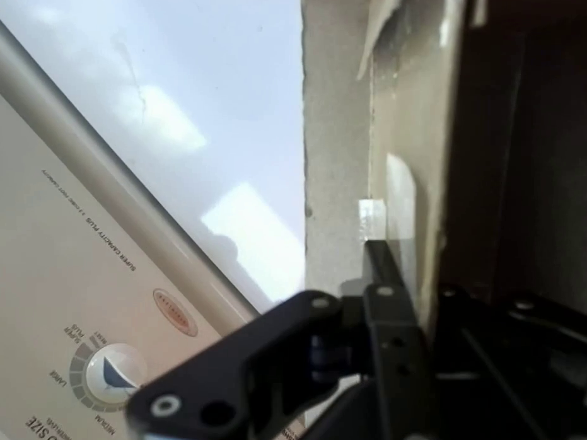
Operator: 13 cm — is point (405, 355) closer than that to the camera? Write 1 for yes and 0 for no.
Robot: 1
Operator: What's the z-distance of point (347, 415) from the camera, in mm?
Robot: about 85 mm
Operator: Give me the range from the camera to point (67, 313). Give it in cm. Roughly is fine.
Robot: about 32 cm
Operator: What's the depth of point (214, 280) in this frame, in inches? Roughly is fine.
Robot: about 16 in
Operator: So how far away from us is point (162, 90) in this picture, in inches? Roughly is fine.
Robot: about 14 in
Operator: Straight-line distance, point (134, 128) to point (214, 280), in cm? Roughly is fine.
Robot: about 14 cm
